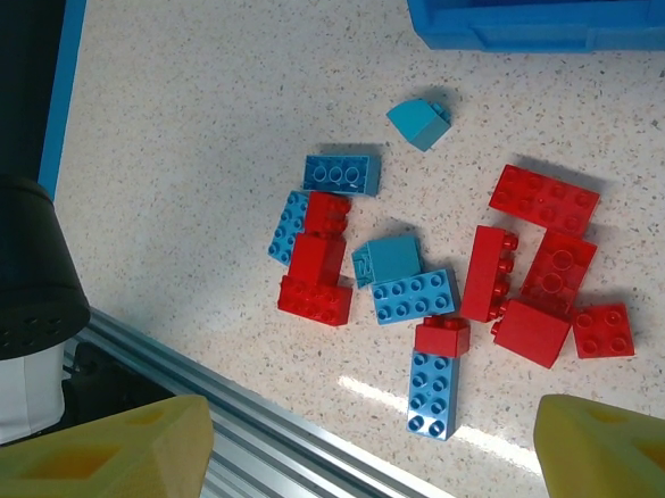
To make the long blue brick @ 432,389's bounding box enclose the red bricks as well, do you extend it on the left or right side? -> right
If the red bricks were moved farther out on its current side of the gripper, which way would it go in the image, right or left? -> right
